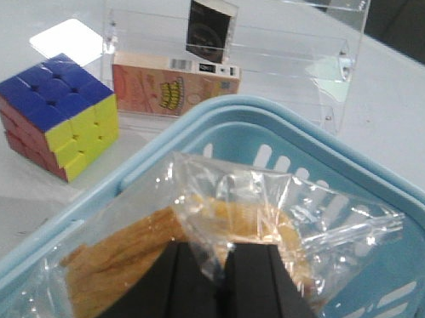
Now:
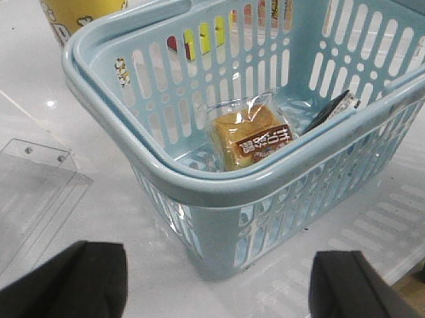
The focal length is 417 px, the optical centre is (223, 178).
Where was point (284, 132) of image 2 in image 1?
out of view
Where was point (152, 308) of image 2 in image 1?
out of view
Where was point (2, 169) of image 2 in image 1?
out of view
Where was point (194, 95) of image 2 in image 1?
hidden
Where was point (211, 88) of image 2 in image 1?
hidden
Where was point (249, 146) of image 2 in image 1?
out of view
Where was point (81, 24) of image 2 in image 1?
out of view
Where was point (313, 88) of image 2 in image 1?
hidden
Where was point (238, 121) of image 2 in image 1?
out of view
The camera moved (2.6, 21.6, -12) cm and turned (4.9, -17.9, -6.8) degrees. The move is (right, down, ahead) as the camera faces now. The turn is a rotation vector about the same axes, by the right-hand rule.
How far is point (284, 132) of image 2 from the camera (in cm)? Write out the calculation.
Match in image 1: out of view, so can't triangulate
Depth ≈ 45.1 cm
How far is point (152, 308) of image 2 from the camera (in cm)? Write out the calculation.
Match in image 1: out of view, so can't triangulate
Depth ≈ 39.2 cm
